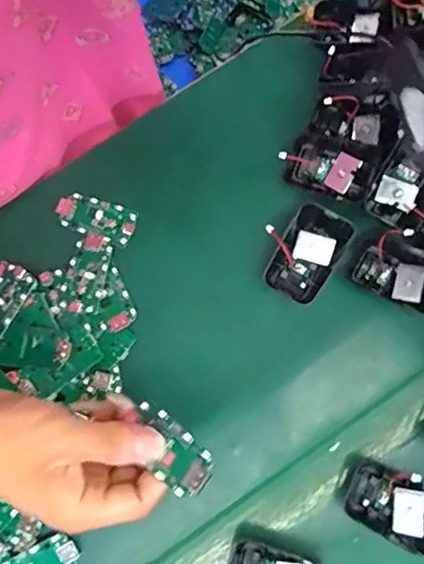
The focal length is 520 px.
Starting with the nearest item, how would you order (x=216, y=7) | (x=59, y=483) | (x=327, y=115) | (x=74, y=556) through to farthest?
(x=59, y=483), (x=74, y=556), (x=327, y=115), (x=216, y=7)

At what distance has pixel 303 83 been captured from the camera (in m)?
0.426

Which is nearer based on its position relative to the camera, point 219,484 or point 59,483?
point 59,483

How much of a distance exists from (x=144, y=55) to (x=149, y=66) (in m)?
0.016

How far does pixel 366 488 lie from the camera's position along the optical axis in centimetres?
37.1

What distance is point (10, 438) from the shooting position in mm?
273

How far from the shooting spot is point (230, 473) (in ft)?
1.227

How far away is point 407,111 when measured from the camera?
0.985 ft

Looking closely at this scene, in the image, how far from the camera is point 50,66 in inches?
14.23

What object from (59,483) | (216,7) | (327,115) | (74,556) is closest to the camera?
(59,483)

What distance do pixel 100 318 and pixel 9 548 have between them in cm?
17.2

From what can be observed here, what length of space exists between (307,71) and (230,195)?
0.397 feet

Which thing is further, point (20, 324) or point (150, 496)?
point (20, 324)

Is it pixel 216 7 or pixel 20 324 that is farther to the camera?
pixel 216 7

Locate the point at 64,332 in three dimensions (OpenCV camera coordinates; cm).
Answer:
(-10.9, 3.8, 38.6)

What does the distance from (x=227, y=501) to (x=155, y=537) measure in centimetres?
5.9

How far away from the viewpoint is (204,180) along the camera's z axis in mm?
429

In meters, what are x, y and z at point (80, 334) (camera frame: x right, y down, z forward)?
(-0.098, 0.039, 0.389)

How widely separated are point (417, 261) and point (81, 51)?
0.289 meters

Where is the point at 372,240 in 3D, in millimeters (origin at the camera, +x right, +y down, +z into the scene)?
(121, -31, 394)

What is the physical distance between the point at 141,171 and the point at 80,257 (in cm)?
9.2

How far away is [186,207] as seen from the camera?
1.421ft

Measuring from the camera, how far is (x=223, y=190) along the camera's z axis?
1.390ft
